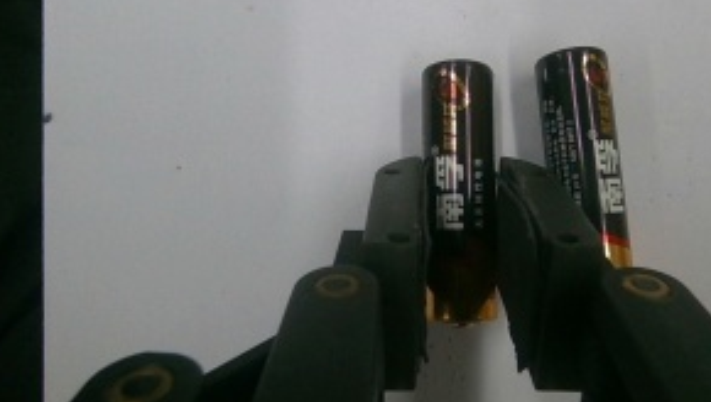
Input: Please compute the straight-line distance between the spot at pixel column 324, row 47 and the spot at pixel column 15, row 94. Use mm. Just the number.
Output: 132
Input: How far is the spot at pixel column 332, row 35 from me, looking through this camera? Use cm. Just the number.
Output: 12
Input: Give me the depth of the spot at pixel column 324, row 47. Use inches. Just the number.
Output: 5
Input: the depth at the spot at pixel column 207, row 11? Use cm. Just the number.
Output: 12
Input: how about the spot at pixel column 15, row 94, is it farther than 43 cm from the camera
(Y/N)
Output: N.
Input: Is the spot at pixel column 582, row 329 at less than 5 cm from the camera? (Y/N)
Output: N.
